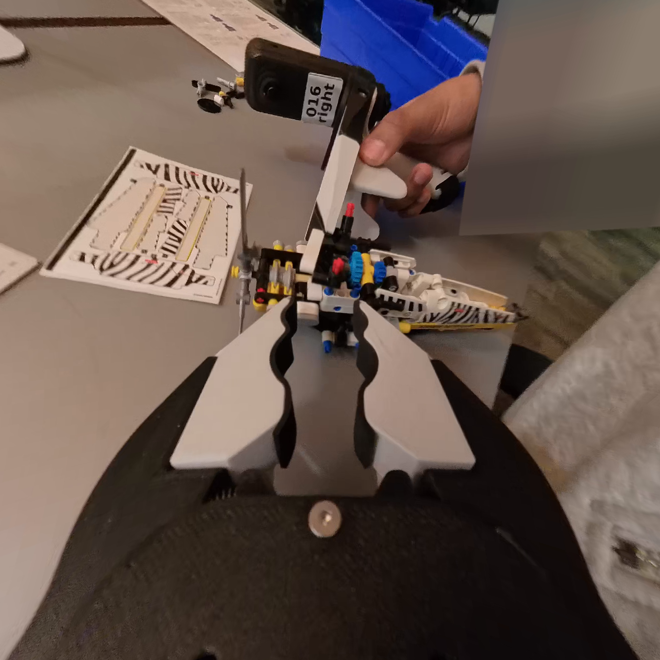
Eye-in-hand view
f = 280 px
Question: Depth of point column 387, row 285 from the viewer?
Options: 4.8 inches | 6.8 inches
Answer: 6.8 inches

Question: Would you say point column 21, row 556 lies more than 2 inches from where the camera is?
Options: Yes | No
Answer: Yes

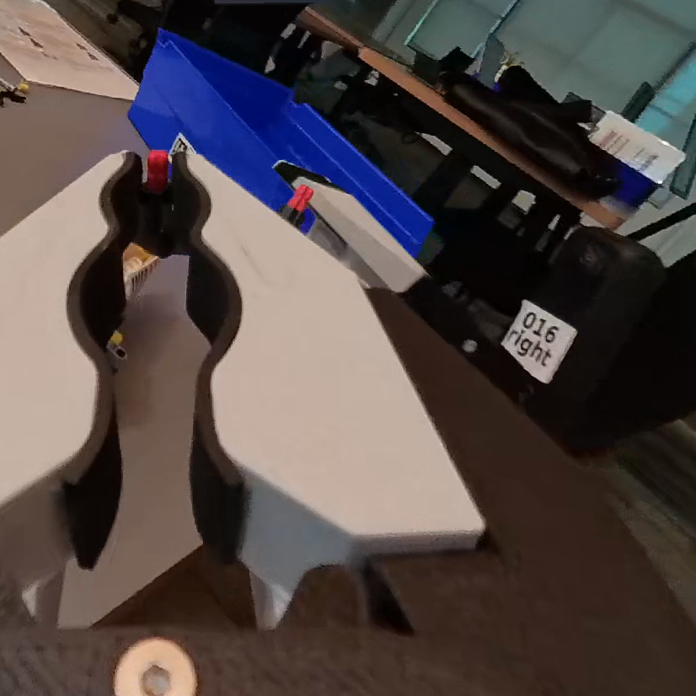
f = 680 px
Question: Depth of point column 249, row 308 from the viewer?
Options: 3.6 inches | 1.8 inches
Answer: 3.6 inches

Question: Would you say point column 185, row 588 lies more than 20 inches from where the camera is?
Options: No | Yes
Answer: No

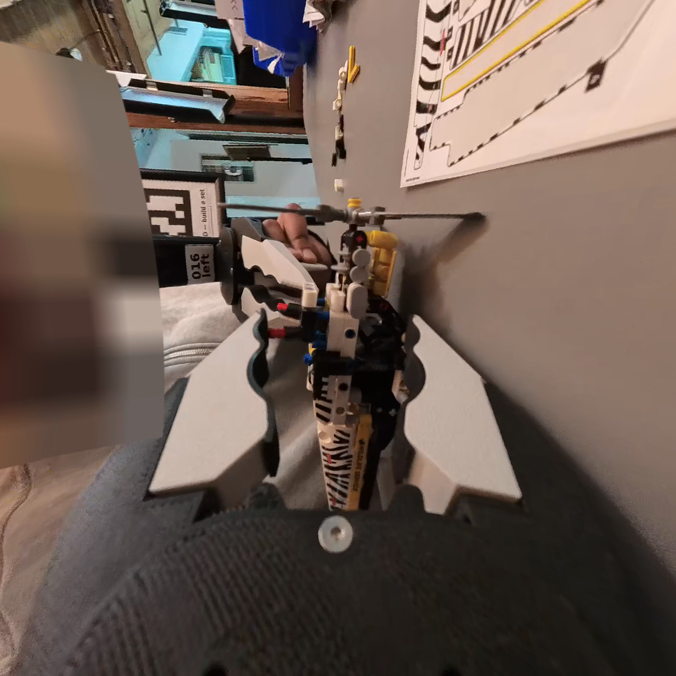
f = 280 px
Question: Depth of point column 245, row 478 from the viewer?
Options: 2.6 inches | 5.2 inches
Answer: 2.6 inches

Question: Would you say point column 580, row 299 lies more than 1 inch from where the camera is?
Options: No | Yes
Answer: Yes

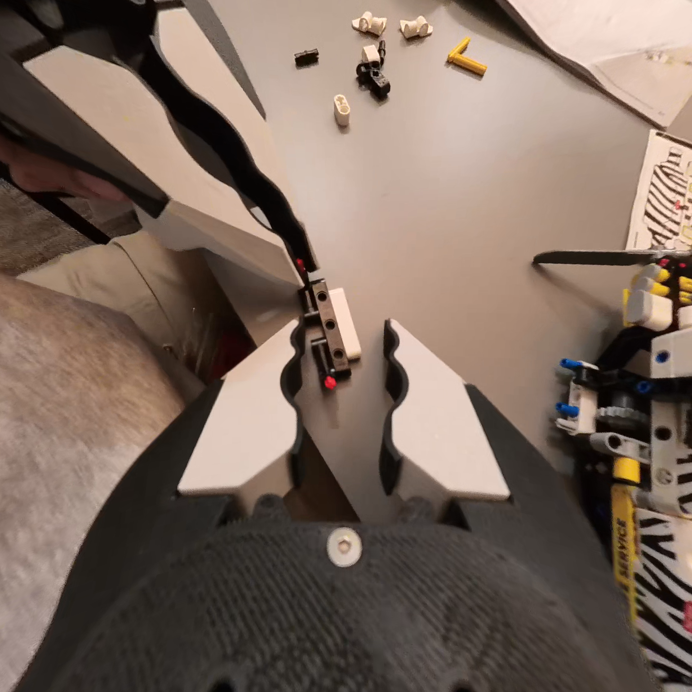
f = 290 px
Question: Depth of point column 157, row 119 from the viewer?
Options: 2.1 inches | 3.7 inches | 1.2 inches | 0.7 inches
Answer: 3.7 inches

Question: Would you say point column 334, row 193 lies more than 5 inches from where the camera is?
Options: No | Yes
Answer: Yes

